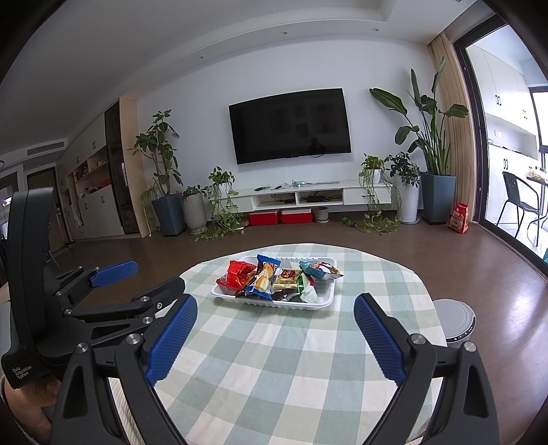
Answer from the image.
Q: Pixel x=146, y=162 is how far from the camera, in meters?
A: approx. 2.7 m
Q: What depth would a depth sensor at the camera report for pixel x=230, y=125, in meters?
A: approx. 2.3 m
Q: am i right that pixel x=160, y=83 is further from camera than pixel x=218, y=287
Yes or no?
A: yes
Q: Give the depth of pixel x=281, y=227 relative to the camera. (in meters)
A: approx. 2.4 m
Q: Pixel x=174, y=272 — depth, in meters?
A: approx. 1.7 m
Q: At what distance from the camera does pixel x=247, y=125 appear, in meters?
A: approx. 2.2 m
